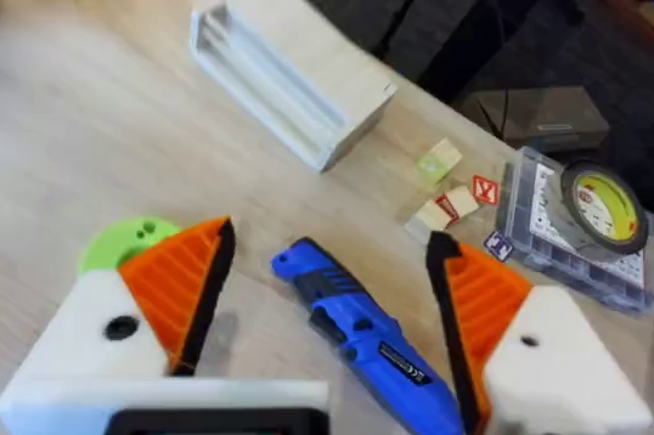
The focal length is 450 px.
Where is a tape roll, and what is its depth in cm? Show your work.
Pixel: (598, 219)
Edges: (565, 166), (623, 255)
Span in pixels = √((623 - 565)² + (255 - 166)²) = 106 px
Physical span ≈ 10.6 cm
Depth = focal length × physical span / span in pixels = 450 × 10.6 / 106 = 45.0 cm
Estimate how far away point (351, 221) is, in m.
0.438
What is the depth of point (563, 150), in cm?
189.7
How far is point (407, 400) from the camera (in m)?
0.342
